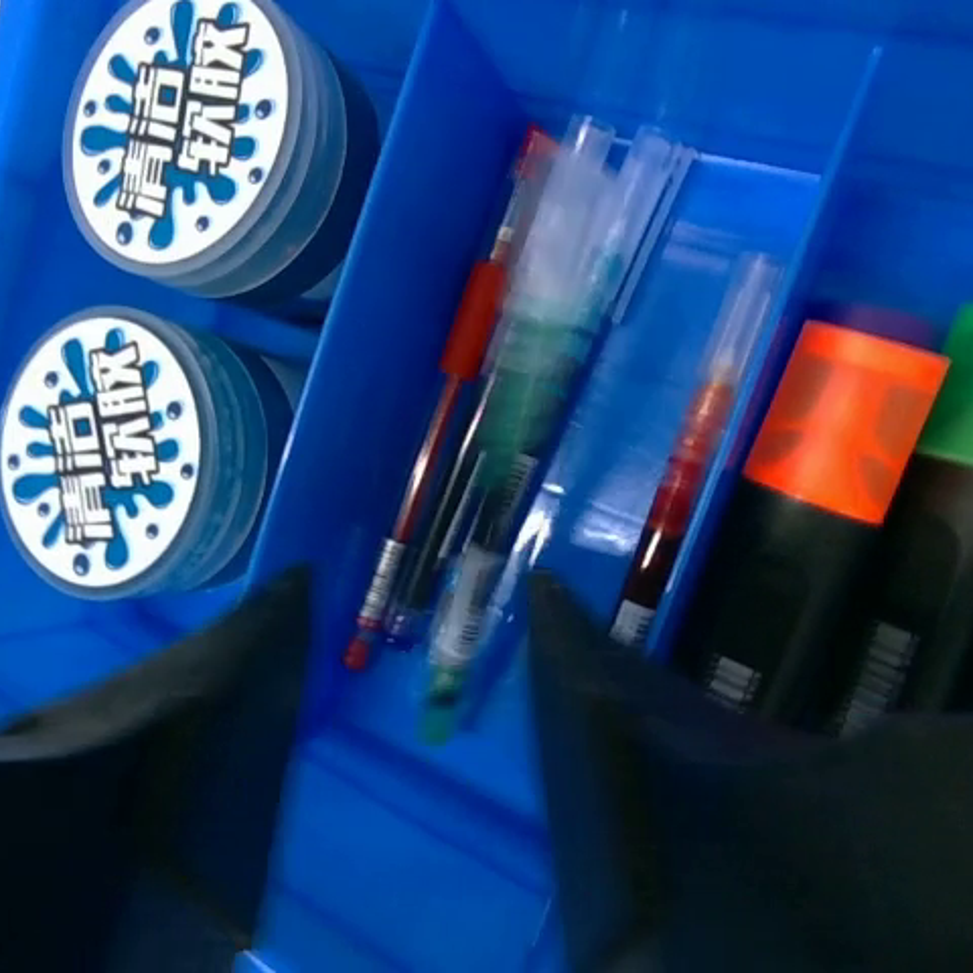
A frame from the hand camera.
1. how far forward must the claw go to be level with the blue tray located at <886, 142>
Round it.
7 centimeters
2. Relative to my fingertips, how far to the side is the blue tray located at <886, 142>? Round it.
right 9 centimeters
